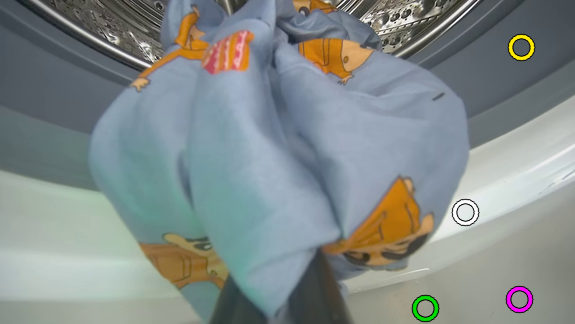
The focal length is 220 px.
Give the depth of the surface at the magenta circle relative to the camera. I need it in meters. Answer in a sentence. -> The distance from the camera to the surface at the magenta circle comes out to 0.383 m.
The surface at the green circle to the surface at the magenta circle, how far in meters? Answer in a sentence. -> From the surface at the green circle to the surface at the magenta circle it is 0.207 m.
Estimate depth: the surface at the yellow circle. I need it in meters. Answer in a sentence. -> Along the camera's viewing axis, the surface at the yellow circle is 0.100 m out.
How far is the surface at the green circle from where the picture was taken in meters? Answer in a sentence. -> The camera is separated from the surface at the green circle by 0.359 m.
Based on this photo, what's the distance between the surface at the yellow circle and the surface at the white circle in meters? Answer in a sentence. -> Measured in 3D, the distance from the surface at the yellow circle to the surface at the white circle is 0.109 m.
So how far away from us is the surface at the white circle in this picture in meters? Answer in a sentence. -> The surface at the white circle has a depth from the camera of 0.154 m.
